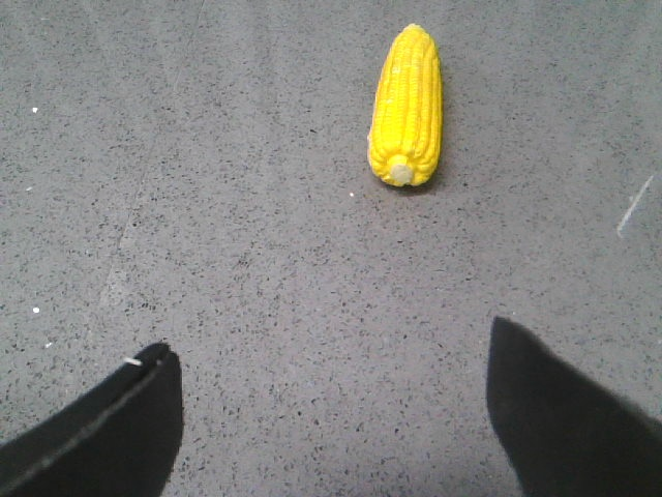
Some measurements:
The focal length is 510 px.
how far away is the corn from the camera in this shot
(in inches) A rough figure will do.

13

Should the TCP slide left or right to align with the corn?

right

